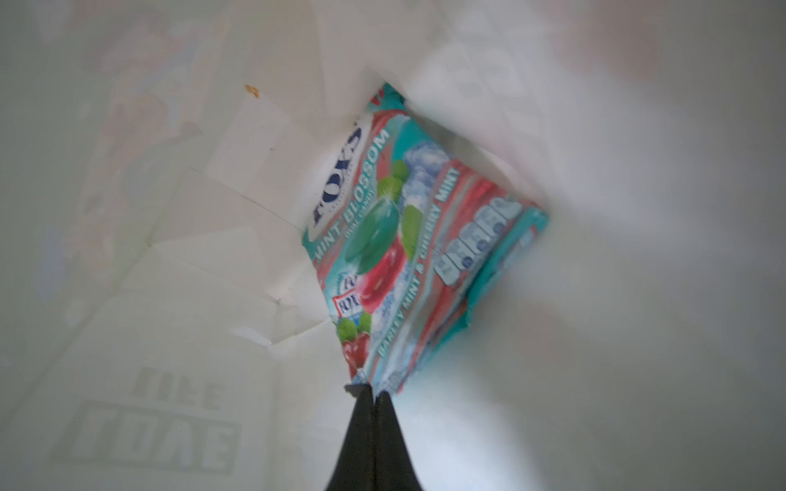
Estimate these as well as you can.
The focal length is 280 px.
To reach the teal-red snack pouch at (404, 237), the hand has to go right.
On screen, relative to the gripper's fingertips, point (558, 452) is lower.
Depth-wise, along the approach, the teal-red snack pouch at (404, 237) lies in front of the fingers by 7.2 cm.
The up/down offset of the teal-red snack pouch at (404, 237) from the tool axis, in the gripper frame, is 2.4 cm up.
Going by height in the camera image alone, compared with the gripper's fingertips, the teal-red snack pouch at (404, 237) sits higher.
